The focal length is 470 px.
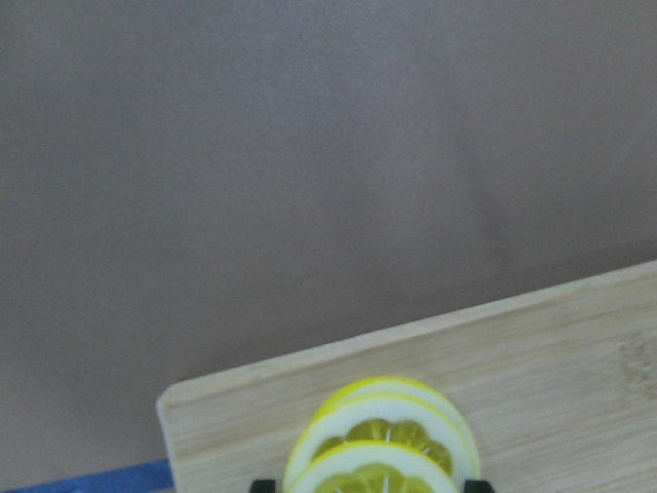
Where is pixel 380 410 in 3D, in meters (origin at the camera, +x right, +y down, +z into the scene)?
(0.014, 0.047, 0.135)

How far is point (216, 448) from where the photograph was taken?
14.5 centimetres

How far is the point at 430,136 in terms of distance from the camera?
173mm

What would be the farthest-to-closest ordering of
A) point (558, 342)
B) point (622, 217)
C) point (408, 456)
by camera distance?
point (622, 217) > point (558, 342) > point (408, 456)

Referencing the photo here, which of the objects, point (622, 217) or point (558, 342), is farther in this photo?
point (622, 217)

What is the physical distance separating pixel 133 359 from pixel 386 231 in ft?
0.322

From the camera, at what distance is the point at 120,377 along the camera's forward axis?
16.2 cm

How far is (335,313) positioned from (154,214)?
0.072 metres

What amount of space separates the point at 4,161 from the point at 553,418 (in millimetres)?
202

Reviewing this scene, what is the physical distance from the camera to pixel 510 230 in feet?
0.574

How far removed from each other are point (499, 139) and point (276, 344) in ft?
0.362

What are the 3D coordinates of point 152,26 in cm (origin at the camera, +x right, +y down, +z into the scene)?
(-6.2, -7.6, 16.5)

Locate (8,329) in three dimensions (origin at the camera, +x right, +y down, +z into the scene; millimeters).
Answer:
(-108, 28, 159)

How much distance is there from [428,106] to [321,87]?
39 millimetres

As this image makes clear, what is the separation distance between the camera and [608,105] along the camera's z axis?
180mm

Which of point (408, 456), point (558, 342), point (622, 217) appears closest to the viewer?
point (408, 456)

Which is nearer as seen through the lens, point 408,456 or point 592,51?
point 408,456

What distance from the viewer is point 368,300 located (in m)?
0.169

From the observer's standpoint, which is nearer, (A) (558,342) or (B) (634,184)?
(A) (558,342)

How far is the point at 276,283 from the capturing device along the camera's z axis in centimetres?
16.7

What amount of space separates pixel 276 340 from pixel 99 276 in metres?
0.064

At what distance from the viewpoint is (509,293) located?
17.4 cm

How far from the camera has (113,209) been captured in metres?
0.163
